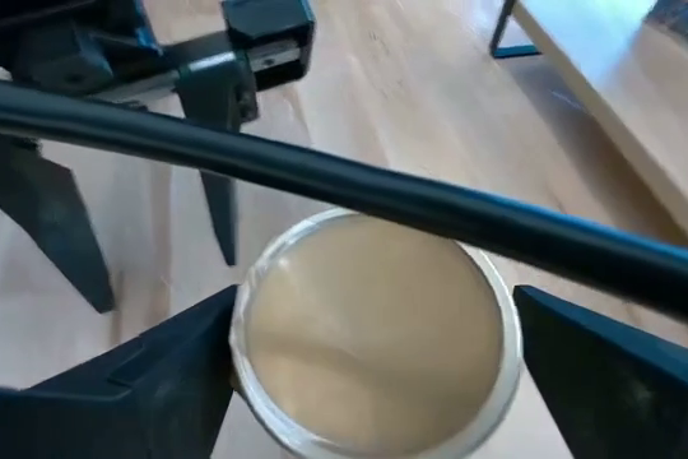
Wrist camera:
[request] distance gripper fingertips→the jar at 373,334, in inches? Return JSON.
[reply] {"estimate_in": 0.7}
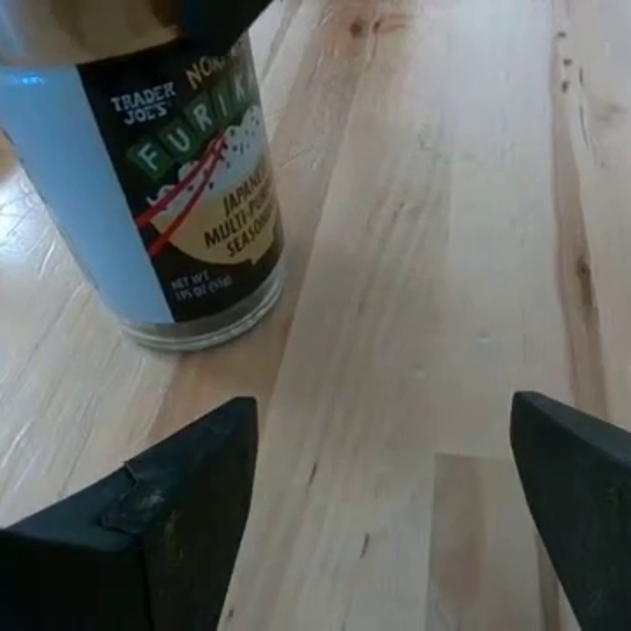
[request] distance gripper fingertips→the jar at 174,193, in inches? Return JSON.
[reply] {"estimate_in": 2.6}
